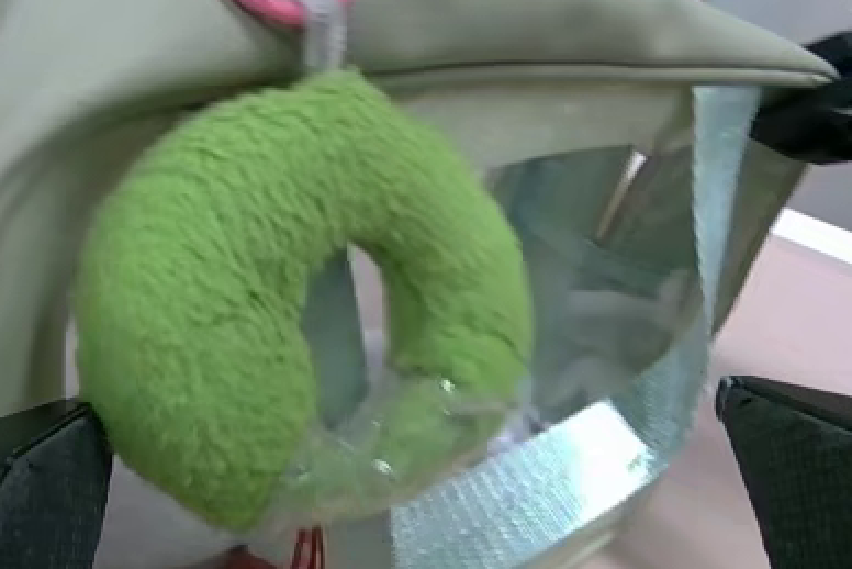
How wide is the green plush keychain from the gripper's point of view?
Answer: The width of the green plush keychain is 5.5 cm.
